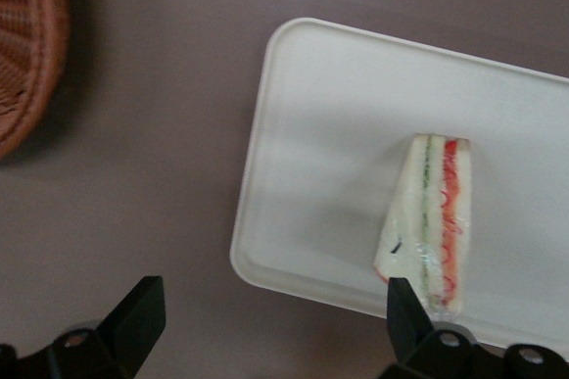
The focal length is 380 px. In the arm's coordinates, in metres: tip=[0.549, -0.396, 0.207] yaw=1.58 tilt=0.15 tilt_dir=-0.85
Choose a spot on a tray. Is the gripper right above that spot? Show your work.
Tray: pixel (347, 93)
Where the gripper would land: (317, 160)
Gap right in the image ≈ 0.027 m
Gap up in the image ≈ 0.062 m
Image right, in the arm's axes = (cos(yaw), sin(yaw)) = (cos(1.58), sin(1.58)) = (-0.009, 1.000)
Image up, in the arm's axes = (-sin(yaw), cos(yaw)) = (-1.000, -0.009)
Move = gap right × image right + gap up × image up = 0.027 × (-0.009, 1.000) + 0.062 × (-1.000, -0.009) = (-0.062, 0.026) m
New position = tip + move = (0.549, -0.396) + (-0.062, 0.026) = (0.487, -0.370) m
Length of the move = √((-0.062)² + 0.026²) = 0.067 m
Lined up (within 0.02 m)? 0.067 ≥ 0.02, so no
